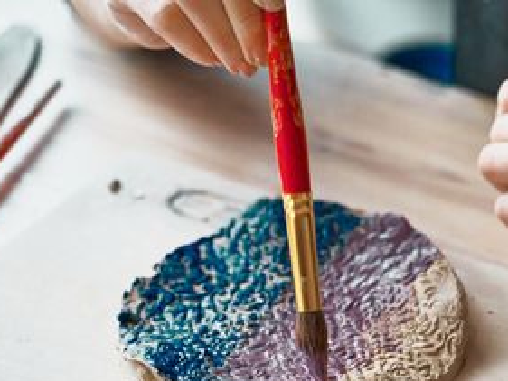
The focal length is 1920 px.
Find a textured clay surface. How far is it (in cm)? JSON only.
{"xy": [252, 315], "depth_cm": 75.4}
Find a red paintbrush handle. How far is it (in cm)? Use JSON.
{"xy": [286, 107], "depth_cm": 72.7}
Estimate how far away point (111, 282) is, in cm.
78.9
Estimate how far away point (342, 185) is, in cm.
86.3
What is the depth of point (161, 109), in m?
0.923
